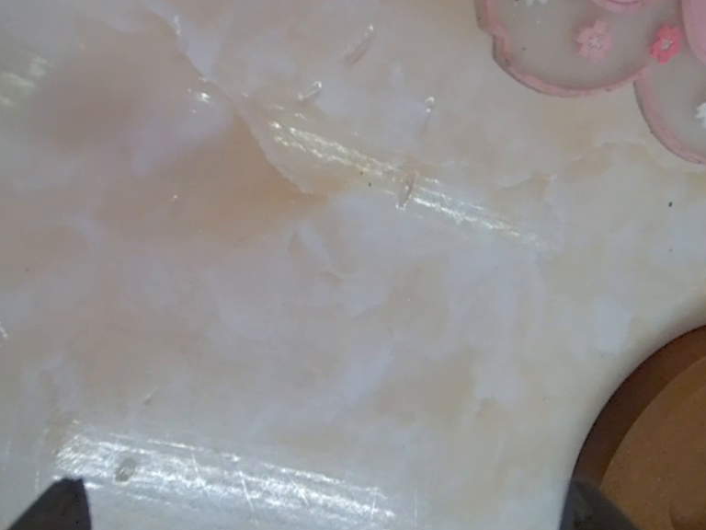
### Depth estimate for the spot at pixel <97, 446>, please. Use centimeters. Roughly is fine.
16 centimeters

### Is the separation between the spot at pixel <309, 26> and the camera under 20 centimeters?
yep

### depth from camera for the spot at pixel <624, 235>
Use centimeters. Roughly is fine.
19 centimeters

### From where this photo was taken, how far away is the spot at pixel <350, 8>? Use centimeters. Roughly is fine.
14 centimeters

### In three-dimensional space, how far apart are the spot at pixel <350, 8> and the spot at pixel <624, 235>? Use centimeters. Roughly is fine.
11 centimeters

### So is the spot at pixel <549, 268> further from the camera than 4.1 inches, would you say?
yep

